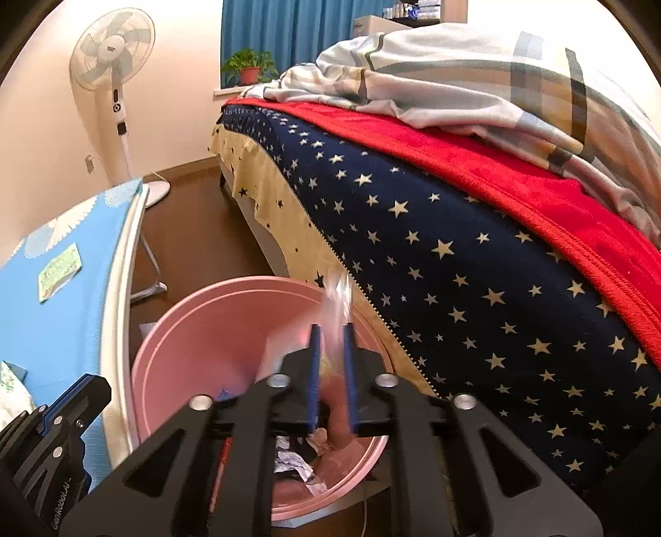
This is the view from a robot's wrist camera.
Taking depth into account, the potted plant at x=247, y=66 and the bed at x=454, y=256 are 72 inches apart.
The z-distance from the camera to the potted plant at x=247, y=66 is 48 inches.
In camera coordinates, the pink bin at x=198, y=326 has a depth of 10 inches.
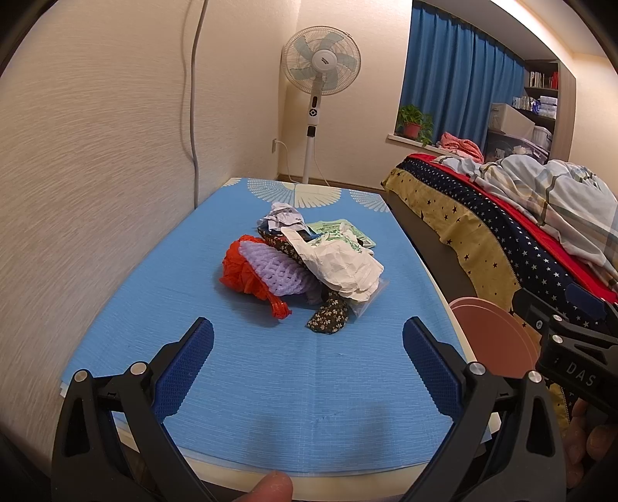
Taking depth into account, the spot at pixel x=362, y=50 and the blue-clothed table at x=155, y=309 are 70 inches apart.
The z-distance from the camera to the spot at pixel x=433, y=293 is 13 inches.
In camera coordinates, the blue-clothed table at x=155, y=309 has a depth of 10 inches.
